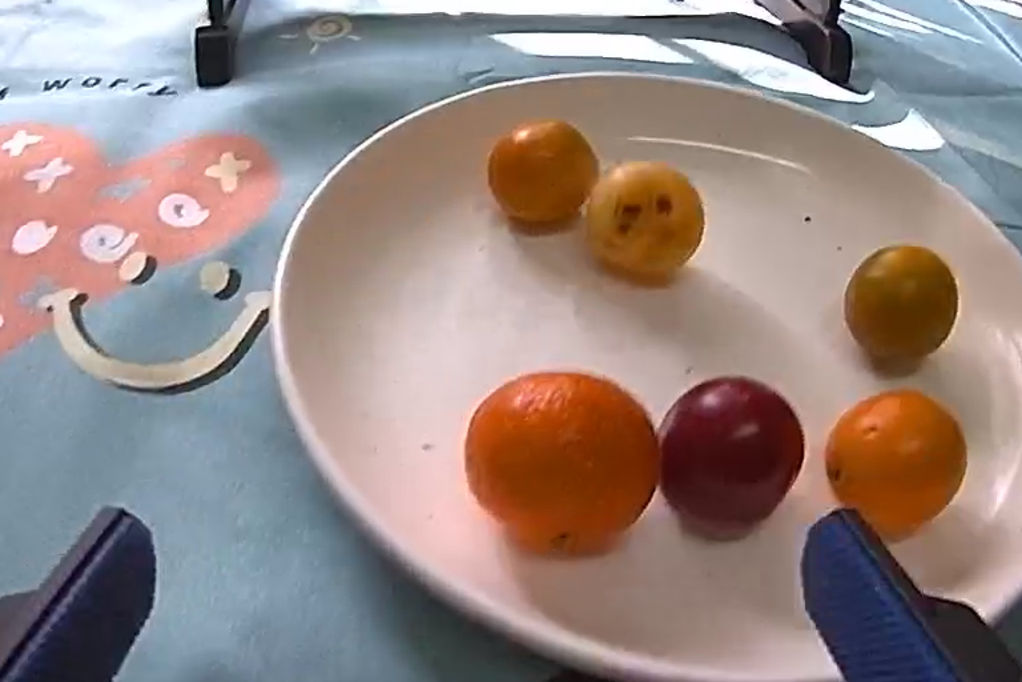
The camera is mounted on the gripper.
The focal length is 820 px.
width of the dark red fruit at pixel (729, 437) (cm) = 4
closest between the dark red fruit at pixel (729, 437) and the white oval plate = dark red fruit
